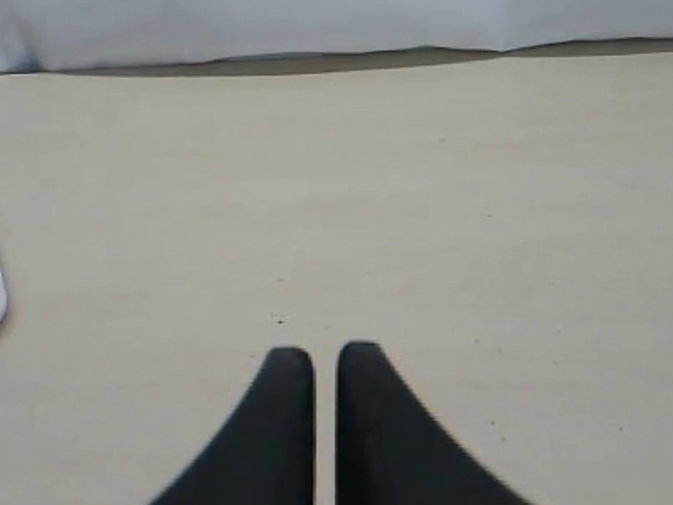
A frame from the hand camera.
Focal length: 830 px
Quick one: depth of pixel (303, 207) in inches? -> 20 in, roughly.
What's the range from the camera to pixel (36, 478) in inches? -> Pixel (36, 478) sits about 14 in away.
which one closer to camera, pixel (285, 128) or pixel (108, 238)? -> I'd say pixel (108, 238).
Estimate the distance between the camera and pixel (214, 214). Report lengths in inches. -> 20 in, roughly.
How far are pixel (108, 238) and pixel (36, 478) from each other in inches? -> That's roughly 7 in.
Depth to pixel (552, 273), please. Report lengths in inches. -> Maybe 17 in.
